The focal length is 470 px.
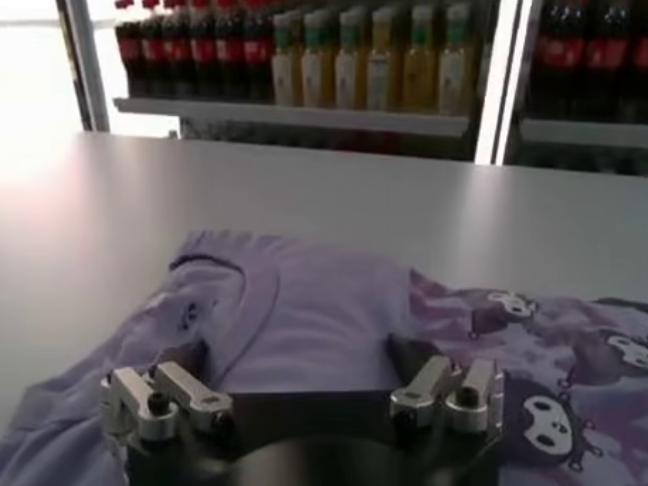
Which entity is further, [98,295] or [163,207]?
[163,207]

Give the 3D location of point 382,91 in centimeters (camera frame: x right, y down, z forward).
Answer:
(12.0, -32.0, 100.9)

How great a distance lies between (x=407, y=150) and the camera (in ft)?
3.917

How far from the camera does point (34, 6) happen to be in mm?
1919

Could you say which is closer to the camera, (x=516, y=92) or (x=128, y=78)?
(x=516, y=92)

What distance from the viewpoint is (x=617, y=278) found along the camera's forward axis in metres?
0.314

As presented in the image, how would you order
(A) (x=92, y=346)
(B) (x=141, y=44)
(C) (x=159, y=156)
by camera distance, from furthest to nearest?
(B) (x=141, y=44) → (C) (x=159, y=156) → (A) (x=92, y=346)

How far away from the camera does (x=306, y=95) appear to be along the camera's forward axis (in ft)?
3.488

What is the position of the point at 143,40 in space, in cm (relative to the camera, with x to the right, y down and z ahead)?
(-44.6, -50.0, 113.0)

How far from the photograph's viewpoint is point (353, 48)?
100.3 centimetres

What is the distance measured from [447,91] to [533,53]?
161mm

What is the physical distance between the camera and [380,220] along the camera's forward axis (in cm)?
38.7

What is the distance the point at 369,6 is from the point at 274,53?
0.248 meters

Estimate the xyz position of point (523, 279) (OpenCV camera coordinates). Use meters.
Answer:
(0.128, 0.024, 0.313)

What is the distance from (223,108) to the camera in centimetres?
112.1

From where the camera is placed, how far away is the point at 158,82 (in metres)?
1.178

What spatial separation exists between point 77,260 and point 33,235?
0.227ft

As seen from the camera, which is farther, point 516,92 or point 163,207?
point 516,92

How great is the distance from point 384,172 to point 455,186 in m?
0.071

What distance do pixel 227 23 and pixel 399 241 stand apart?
0.901 m

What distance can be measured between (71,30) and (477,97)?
0.937m

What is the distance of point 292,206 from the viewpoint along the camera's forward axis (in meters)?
0.414

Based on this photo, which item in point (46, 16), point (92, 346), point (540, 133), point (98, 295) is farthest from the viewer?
point (46, 16)
